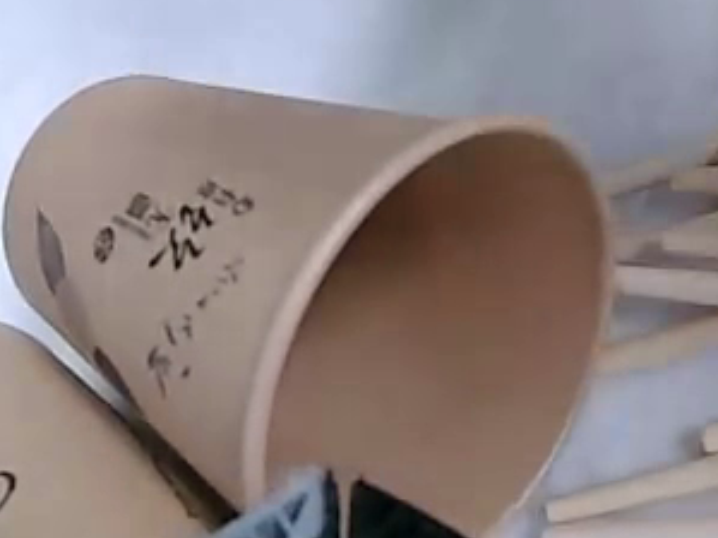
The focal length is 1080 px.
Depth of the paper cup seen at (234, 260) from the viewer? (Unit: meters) Maybe 0.136 meters.
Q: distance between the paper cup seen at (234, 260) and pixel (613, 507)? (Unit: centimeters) 8.5 centimeters
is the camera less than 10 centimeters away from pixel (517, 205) No
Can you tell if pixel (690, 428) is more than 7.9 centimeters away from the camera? Yes
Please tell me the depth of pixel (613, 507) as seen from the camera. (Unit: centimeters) Its depth is about 18.2 centimeters.
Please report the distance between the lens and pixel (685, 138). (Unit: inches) I'd say 8.1 inches.
